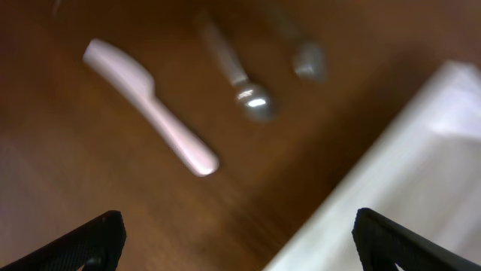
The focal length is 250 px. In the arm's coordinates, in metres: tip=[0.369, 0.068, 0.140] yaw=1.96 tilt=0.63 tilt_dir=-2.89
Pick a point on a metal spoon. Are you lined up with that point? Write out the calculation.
Metal spoon: at (252, 98)
Spot straight below the gripper: (224, 194)
Error right in the picture ≈ 0.027 m
Error up in the picture ≈ 0.098 m
Picture right, in the arm's axes = (cos(yaw), sin(yaw)) = (cos(1.96), sin(1.96)) = (-0.379, 0.925)
Picture up, in the arm's axes = (-sin(yaw), cos(yaw)) = (-0.925, -0.379)
Move = error right * picture right + error up * picture up = 0.027 * (-0.379, 0.925) + 0.098 * (-0.925, -0.379) = (-0.101, -0.012) m
New position = tip + move = (0.369, 0.068) + (-0.101, -0.012) = (0.268, 0.056) m
Length of the move = sqrt((-0.101)^2 + (-0.012)^2) = 0.102 m
Lined up (within 0.02 m)? 0.102 >= 0.02, so no
